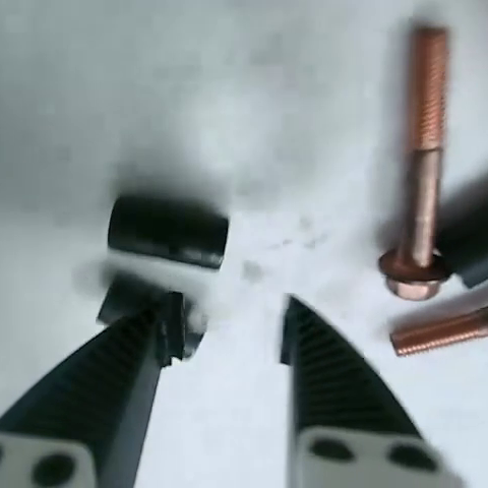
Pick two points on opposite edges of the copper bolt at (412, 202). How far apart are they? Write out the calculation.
True size ~ 7.2 cm
Endpoints: (412, 37), (413, 299)
Size in pixels = sqrt((413 - 412)**2 + (299 - 37)**2) = 262 px
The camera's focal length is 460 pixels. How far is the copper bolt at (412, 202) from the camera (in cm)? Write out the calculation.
Depth = focal length * true size / size in pixels = 460 * 7.2 / 262 = 12.6 cm
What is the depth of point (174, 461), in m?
0.199
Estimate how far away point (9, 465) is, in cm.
7.1
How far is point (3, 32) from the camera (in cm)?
12.0
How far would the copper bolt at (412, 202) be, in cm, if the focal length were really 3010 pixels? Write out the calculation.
Depth = focal length * true size / size in pixels = 3010 * 7.2 / 262 = 82.7 cm
